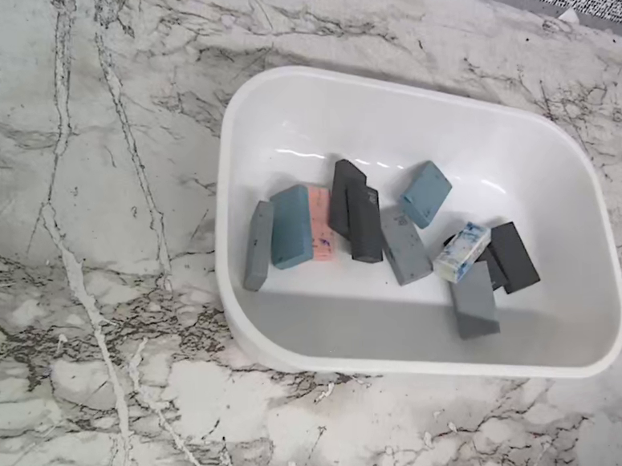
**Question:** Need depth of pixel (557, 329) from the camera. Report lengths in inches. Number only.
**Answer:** 13.8

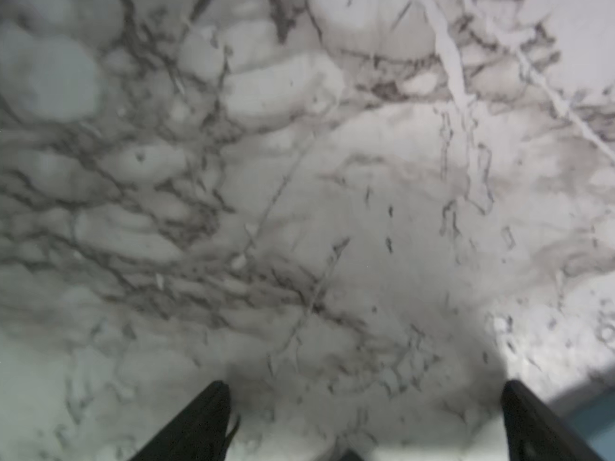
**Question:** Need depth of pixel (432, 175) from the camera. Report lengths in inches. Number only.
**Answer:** 3.2

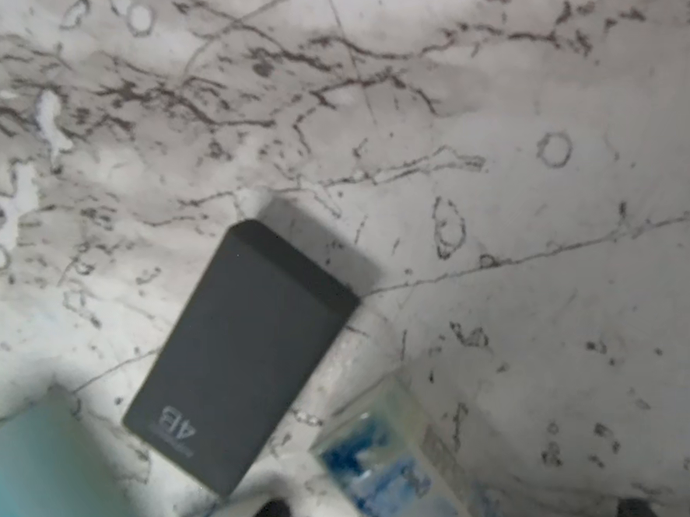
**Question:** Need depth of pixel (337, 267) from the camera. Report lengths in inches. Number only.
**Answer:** 3.9

